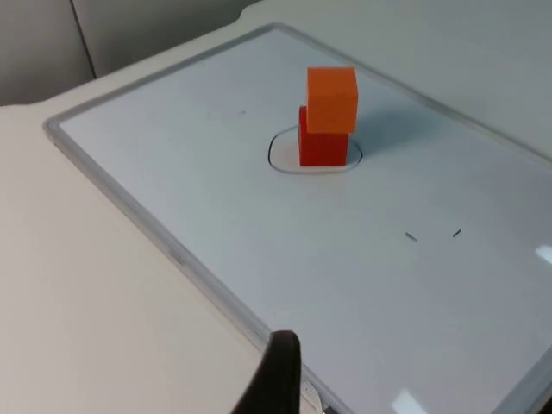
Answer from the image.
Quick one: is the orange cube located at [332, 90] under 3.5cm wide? no
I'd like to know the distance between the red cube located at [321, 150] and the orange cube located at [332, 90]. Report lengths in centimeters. 7.4cm
